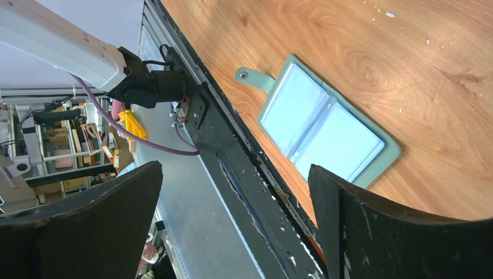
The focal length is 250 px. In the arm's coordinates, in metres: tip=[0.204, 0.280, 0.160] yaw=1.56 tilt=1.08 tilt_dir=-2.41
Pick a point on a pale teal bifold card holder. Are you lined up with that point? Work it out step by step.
Pale teal bifold card holder: at (324, 135)
Spot straight below the gripper: (355, 140)
Gap right in the picture ≈ -0.035 m
Gap up in the picture ≈ 0.002 m
Picture right, in the arm's axes = (cos(yaw), sin(yaw)) = (cos(1.56), sin(1.56)) = (0.011, 1.000)
Picture up, in the arm's axes = (-sin(yaw), cos(yaw)) = (-1.000, 0.011)
Move = gap right × picture right + gap up × picture up = -0.035 × (0.011, 1.000) + 0.002 × (-1.000, 0.011) = (-0.002, -0.035) m
New position = tip + move = (0.204, 0.280) + (-0.002, -0.035) = (0.202, 0.245) m
Length of the move = √((-0.002)² + (-0.035)²) = 0.035 m
Lined up (within 0.02 m)? 0.035 ≥ 0.02, so no
